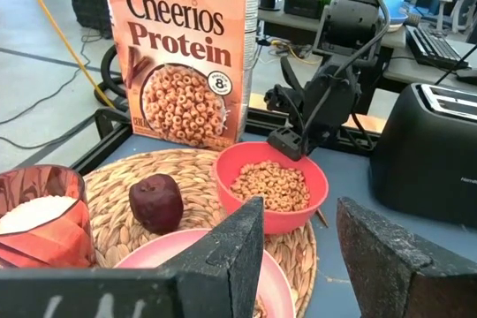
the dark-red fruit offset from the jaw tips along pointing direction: 194 millimeters.
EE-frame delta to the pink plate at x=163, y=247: 143 millimeters left, 149 millimeters down and 176 millimeters forward.
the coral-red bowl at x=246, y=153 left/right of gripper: Left.
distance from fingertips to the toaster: 355 millimeters.
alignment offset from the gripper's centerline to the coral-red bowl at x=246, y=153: 59 millimeters left and 77 millimeters down.
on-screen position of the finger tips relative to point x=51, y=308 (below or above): Above.
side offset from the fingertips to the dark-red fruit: 151 millimeters left.
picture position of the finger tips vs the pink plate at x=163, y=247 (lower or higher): Higher.
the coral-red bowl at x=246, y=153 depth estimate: 421 millimeters.
